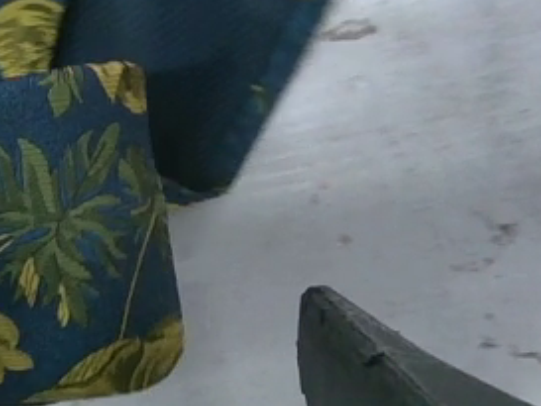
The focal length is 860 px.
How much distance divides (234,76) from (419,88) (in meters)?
0.039

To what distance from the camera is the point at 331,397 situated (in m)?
0.126

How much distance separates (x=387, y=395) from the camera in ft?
0.326

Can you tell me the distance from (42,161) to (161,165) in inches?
2.18

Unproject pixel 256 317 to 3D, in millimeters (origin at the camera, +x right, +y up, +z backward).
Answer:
(-4, -27, -202)

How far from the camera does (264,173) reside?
19.4 centimetres

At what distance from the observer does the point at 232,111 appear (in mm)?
188

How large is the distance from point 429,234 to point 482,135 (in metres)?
0.024

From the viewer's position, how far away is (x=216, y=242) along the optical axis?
198 mm

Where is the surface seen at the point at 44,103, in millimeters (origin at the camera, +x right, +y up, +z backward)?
(-36, 16, -134)

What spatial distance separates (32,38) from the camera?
0.179 metres

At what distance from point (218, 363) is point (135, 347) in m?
0.060

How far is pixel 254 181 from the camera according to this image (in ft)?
0.637

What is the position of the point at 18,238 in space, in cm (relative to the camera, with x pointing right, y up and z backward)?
(-4.1, -0.6, -13.5)

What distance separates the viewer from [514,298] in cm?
19.7

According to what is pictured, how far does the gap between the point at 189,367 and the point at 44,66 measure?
7.9cm

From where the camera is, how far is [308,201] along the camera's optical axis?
0.195m

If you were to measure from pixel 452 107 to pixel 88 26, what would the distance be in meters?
0.079
